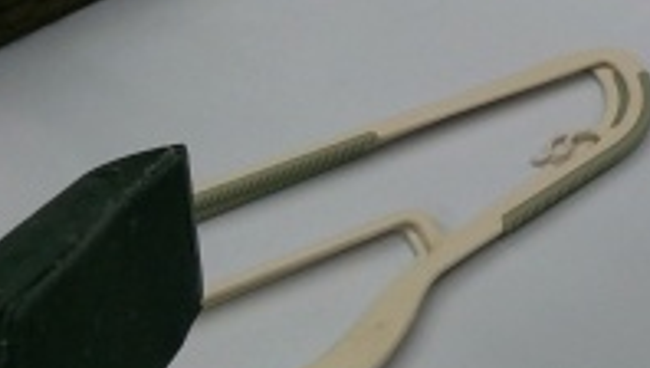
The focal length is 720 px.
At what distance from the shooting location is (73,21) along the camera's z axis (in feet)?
1.582

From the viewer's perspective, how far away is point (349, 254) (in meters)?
0.288

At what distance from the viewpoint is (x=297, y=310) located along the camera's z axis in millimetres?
273

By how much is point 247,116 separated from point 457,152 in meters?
0.113

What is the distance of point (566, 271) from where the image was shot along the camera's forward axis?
0.257 m

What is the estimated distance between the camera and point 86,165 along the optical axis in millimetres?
366

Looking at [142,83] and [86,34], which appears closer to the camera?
[142,83]

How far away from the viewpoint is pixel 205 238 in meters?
0.312

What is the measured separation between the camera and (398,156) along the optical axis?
325mm

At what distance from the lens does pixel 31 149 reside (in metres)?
0.384

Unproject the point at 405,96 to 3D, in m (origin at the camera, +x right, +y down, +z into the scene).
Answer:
(0.041, -0.044, 0.357)

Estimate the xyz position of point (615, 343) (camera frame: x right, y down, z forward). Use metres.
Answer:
(0.097, 0.054, 0.231)

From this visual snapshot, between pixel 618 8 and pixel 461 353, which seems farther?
pixel 618 8

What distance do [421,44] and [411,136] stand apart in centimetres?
7.9

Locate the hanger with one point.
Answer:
[415, 228]

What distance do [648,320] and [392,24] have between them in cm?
23.5

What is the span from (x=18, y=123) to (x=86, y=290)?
0.360 meters
